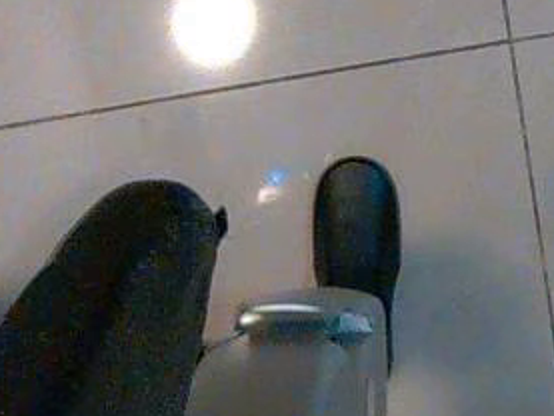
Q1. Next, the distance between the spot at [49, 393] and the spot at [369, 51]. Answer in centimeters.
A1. about 57 centimeters

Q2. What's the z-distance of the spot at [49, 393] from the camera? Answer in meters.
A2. about 0.07 meters

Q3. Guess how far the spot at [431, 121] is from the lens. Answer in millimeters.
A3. about 622 millimeters

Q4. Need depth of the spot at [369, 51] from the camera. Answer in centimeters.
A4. about 62 centimeters

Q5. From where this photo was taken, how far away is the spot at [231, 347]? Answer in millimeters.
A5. about 310 millimeters

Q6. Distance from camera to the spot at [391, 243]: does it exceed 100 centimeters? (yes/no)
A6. no

